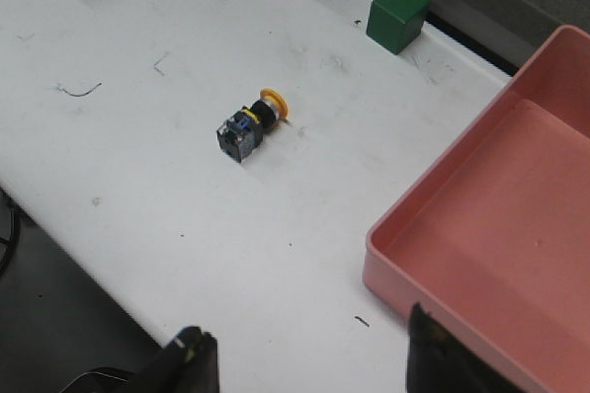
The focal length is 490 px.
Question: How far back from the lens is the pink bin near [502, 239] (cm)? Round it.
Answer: 48 cm

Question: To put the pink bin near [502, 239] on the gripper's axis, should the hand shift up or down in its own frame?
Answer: Down

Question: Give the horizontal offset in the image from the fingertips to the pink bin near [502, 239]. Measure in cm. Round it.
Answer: Right by 19 cm

